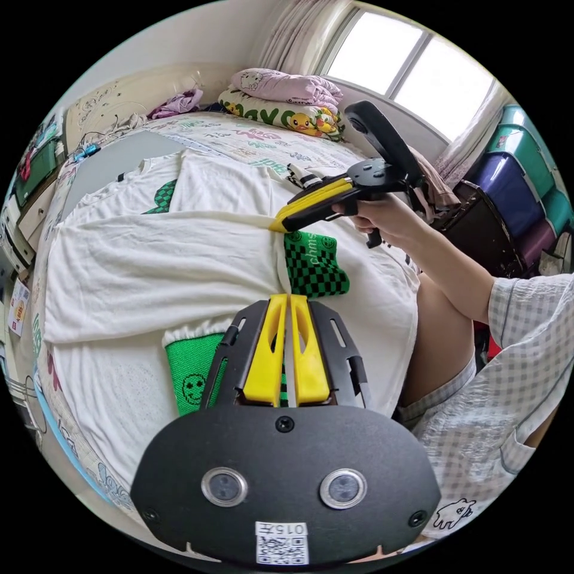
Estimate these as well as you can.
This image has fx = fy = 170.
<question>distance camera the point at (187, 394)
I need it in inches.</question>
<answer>Approximately 4.2 in.</answer>
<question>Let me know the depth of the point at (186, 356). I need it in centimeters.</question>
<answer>Roughly 12.2 cm from the viewpoint.</answer>
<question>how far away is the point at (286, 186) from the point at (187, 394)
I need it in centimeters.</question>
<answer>Best guess: 40.8 cm.</answer>
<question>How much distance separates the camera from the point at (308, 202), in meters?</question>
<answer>Somewhere near 0.183 m.</answer>
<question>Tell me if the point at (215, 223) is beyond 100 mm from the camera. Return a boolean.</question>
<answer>true</answer>
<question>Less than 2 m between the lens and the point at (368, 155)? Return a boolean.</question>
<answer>true</answer>
